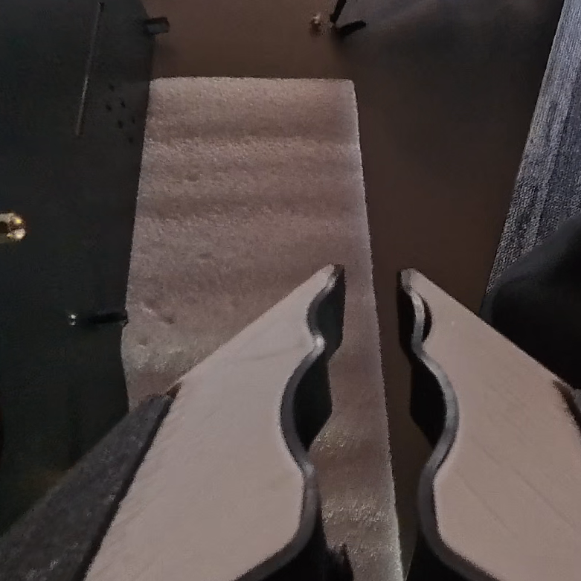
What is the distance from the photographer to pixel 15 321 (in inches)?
6.43

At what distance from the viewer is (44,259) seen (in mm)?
180

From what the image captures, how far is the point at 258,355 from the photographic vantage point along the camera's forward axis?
104 millimetres

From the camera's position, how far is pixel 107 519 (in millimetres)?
76

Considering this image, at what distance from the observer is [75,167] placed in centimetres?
20.4

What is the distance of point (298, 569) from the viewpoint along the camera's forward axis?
6.8 cm

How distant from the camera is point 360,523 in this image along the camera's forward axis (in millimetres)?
192

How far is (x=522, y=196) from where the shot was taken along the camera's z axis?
1.51m

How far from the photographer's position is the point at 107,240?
21.7cm
